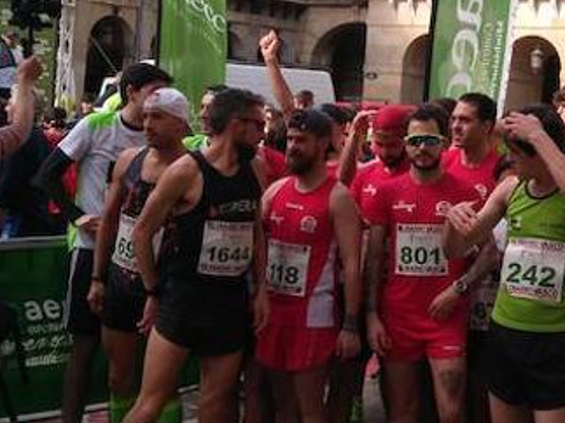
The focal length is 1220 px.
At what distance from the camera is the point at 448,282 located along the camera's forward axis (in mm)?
5710

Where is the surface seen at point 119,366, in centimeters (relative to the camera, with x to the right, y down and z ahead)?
(-79, 75, 593)

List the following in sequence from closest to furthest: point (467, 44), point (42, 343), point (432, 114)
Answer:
1. point (432, 114)
2. point (42, 343)
3. point (467, 44)

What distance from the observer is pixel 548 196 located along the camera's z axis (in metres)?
4.76

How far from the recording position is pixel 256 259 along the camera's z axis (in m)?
5.50

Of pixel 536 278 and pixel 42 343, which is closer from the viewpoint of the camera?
pixel 536 278

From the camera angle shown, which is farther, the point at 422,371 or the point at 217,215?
the point at 422,371

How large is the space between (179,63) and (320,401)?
107 inches

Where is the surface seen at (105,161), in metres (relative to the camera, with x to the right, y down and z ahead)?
(-0.91, -0.26, 6.37)

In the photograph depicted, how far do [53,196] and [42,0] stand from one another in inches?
111

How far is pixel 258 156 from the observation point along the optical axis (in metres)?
6.42

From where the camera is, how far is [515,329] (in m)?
4.76

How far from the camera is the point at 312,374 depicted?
5.68 meters

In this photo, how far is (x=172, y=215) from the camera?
5277 millimetres

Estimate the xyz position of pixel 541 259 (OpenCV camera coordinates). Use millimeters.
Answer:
(1011, 188, 4750)

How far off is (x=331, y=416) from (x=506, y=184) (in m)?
1.82

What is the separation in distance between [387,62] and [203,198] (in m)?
38.2

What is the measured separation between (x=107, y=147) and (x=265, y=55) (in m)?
1.34

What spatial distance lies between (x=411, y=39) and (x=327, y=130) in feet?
123

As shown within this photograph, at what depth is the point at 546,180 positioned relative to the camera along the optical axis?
4.75 metres

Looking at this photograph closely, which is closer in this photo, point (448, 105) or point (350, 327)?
point (350, 327)

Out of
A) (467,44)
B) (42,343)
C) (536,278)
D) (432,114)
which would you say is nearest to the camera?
(536,278)

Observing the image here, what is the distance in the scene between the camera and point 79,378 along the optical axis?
632cm
